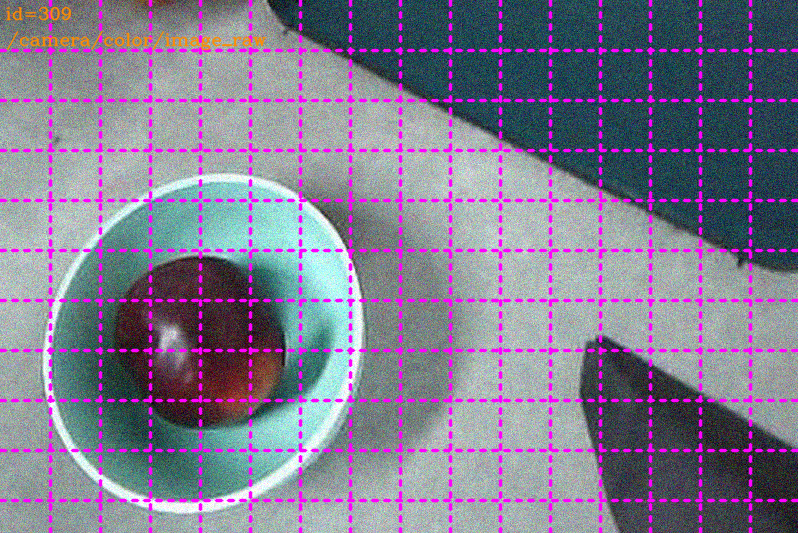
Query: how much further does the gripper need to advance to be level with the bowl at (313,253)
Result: 9.0 in.
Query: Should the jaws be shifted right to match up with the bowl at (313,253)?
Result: Yes.
